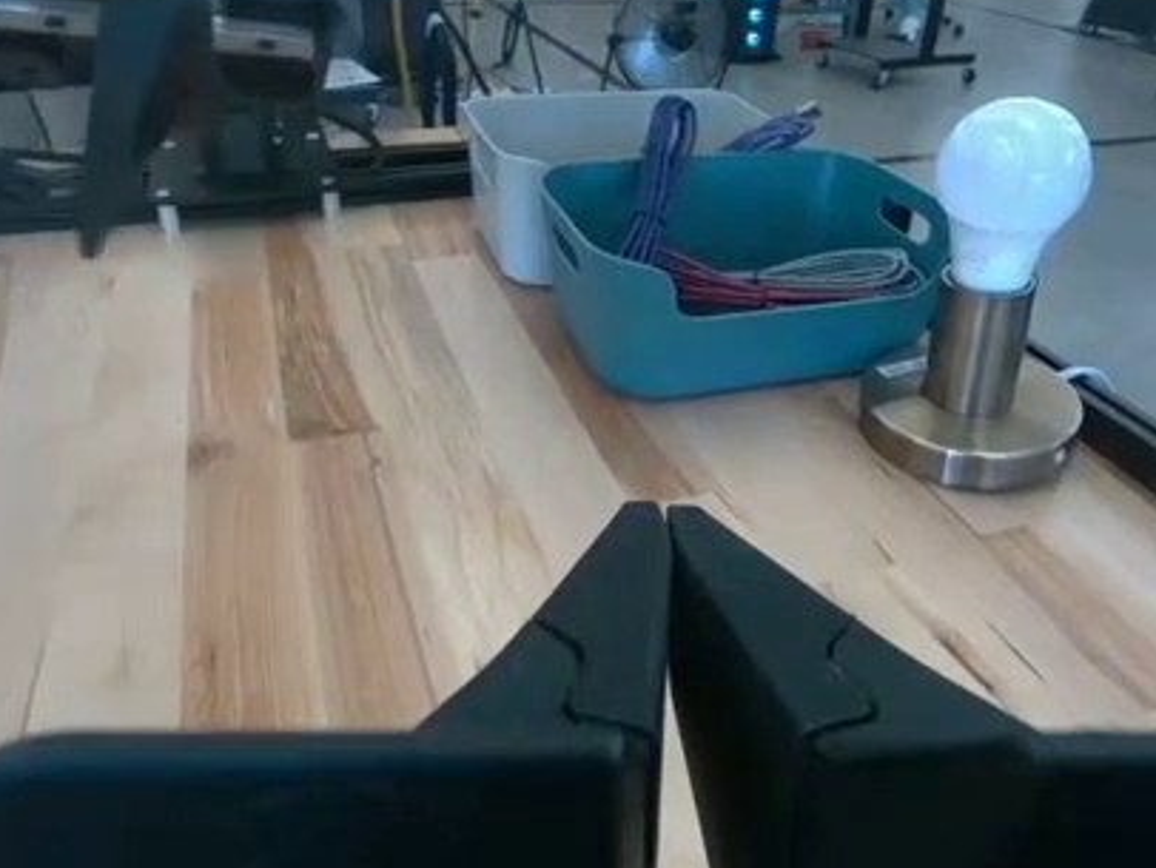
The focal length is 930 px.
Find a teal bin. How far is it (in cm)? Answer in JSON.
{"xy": [781, 206], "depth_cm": 55.6}
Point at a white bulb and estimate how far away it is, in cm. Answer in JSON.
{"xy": [1015, 163], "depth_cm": 35.3}
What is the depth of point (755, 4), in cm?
421.1
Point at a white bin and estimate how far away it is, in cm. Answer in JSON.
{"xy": [533, 132], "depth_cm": 63.5}
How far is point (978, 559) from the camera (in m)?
0.363
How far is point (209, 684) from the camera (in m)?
0.298
